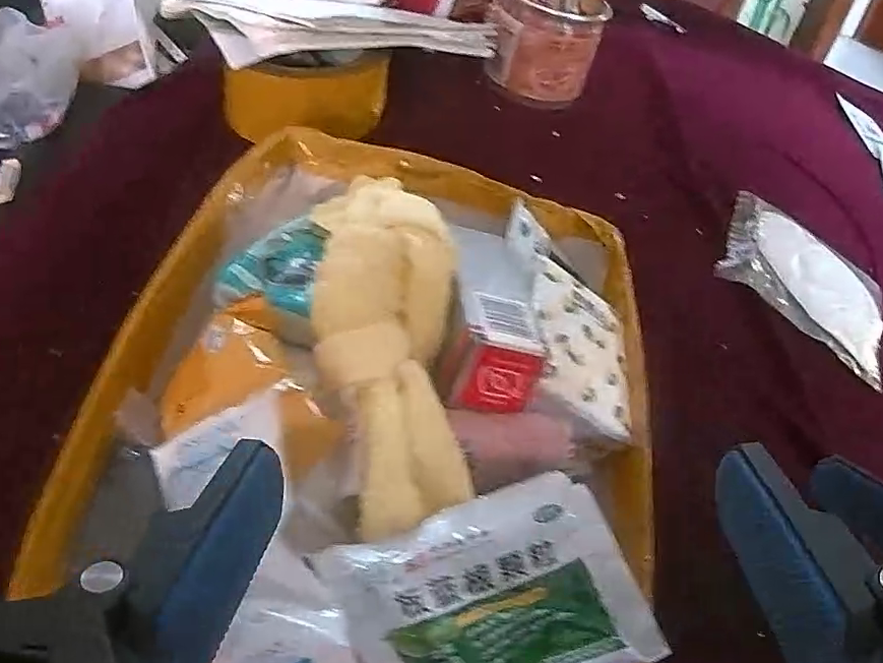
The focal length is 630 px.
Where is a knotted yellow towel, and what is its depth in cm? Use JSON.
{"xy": [388, 307], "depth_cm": 19.8}
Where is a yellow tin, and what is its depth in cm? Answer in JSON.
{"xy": [307, 83], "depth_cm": 33.7}
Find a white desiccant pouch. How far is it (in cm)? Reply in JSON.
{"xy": [266, 653], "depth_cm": 12.1}
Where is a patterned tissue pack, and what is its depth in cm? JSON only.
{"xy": [586, 348], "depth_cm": 23.6}
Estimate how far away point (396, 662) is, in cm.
13.1
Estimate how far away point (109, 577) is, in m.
0.065
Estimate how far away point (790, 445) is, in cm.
29.0
